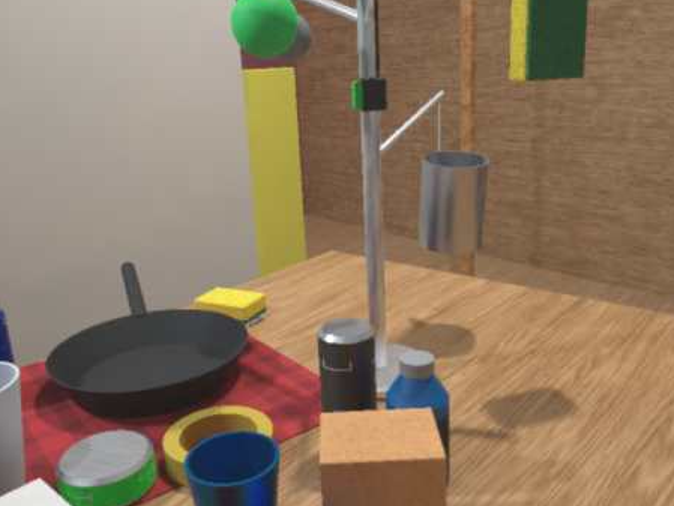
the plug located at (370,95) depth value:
58.8 centimeters.
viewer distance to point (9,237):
106.0 centimeters.
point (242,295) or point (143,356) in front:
Point (143,356).
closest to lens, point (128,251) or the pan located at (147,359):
The pan located at (147,359).
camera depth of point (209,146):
134.8 centimeters.
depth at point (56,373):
76.5 centimeters.
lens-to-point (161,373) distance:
81.5 centimeters.
